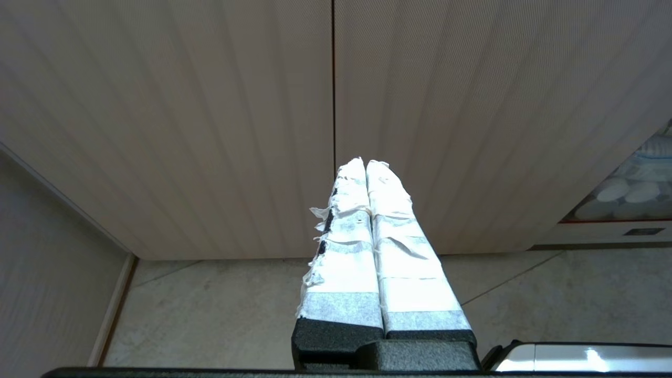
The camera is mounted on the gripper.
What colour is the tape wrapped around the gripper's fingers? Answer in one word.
White

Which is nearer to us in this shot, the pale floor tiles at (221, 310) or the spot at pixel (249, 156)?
the spot at pixel (249, 156)

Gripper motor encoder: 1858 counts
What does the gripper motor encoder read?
The gripper motor encoder reads 1858 counts.

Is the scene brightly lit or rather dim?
Rather dim

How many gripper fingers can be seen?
Two fingers

